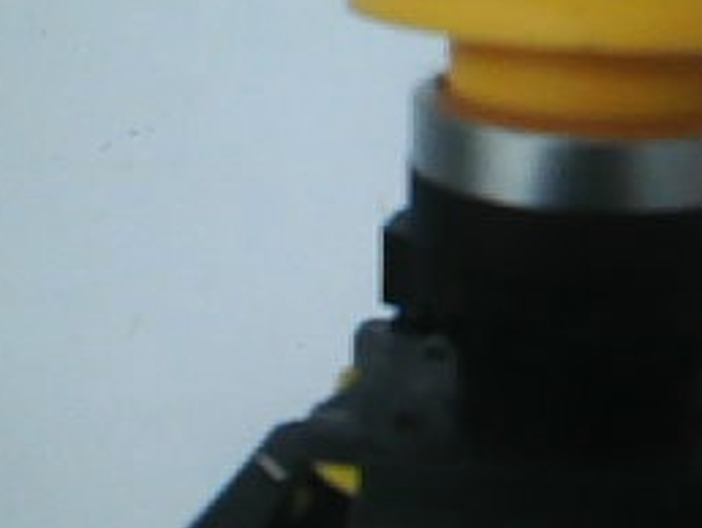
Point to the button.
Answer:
[597,319]

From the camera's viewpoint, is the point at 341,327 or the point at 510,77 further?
the point at 341,327

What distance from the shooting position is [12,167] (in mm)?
309

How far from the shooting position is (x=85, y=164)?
304 mm

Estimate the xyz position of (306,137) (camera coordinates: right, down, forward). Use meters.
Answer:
(-0.010, -0.027, 0.289)

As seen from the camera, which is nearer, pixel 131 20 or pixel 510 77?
pixel 510 77

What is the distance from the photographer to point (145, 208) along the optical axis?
30.0cm

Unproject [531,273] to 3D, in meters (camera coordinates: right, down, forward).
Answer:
(0.012, 0.001, 0.091)

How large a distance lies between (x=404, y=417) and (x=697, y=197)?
0.089ft

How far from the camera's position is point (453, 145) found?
9.2 centimetres

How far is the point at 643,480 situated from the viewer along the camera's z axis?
0.298 feet

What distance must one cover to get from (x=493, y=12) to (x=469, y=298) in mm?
21

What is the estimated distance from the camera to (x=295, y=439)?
0.100 metres

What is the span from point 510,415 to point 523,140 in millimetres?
20

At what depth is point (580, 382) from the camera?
9.4cm

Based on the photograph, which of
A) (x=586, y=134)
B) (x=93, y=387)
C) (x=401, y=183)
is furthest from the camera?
(x=93, y=387)

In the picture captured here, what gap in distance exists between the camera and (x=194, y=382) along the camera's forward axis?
299 mm

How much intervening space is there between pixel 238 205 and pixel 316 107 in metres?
0.027
